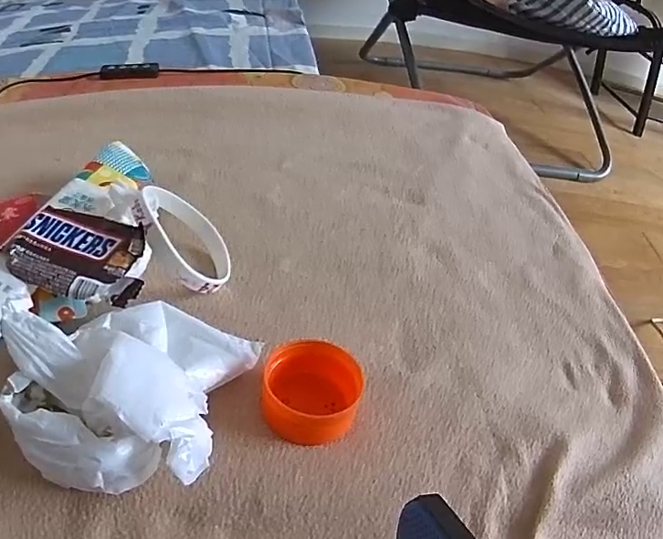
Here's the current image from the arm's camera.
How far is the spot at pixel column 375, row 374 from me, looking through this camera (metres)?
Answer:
Approximately 0.28m
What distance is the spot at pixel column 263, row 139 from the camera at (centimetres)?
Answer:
Approximately 45cm
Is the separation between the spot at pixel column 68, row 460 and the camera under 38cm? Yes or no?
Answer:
Yes
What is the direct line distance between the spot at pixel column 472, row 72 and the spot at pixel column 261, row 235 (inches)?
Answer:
Approximately 59in
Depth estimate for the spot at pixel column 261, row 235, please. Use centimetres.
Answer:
Approximately 35cm
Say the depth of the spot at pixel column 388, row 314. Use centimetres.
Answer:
Approximately 32cm
